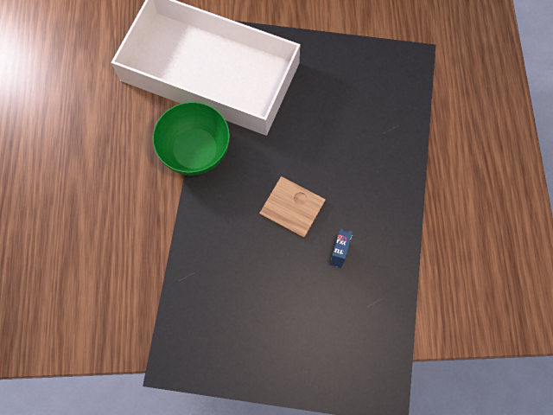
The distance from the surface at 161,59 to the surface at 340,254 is 18.8 inches.
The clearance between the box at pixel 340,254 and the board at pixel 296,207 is 1.8 inches.
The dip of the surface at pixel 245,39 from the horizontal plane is 90°.
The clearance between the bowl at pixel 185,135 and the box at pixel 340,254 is 8.6 inches.
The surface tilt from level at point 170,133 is 49°.
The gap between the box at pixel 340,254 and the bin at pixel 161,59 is 8.4 inches.
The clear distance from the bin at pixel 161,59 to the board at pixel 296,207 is 3.2 inches.
